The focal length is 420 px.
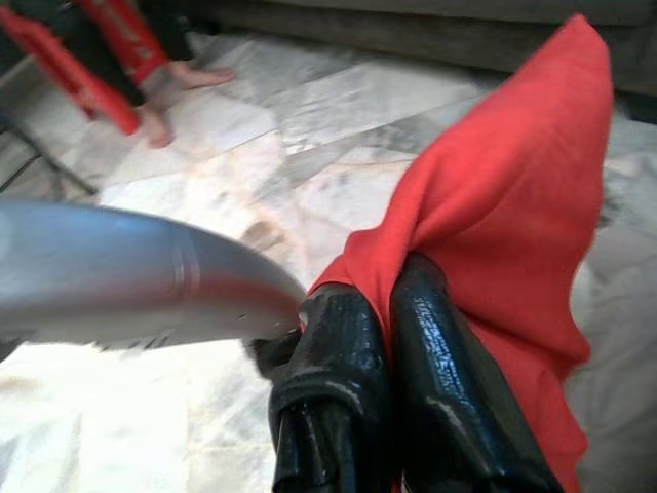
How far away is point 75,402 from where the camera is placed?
96.2 centimetres

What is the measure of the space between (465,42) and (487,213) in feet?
3.035

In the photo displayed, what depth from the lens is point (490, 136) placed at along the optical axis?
0.109m

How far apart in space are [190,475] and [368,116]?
928 mm

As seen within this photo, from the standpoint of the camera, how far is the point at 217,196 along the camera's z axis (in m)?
1.169

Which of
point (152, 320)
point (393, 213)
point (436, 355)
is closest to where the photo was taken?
point (436, 355)

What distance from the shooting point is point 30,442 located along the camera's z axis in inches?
37.28

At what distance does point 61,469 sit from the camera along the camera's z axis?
2.897 feet

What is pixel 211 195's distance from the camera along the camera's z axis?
3.858 ft

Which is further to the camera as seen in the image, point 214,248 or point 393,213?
point 214,248

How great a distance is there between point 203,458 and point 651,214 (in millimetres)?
968

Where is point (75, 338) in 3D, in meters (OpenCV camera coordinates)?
(-0.148, 0.056, 0.240)

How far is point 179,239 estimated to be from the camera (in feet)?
0.889

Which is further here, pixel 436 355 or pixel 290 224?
pixel 290 224

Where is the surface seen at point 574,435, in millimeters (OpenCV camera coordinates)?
(74, 58, 124)

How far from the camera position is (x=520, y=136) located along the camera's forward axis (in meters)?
0.112

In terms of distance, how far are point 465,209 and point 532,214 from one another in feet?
0.105

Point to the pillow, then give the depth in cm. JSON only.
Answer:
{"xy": [513, 216], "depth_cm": 11.2}
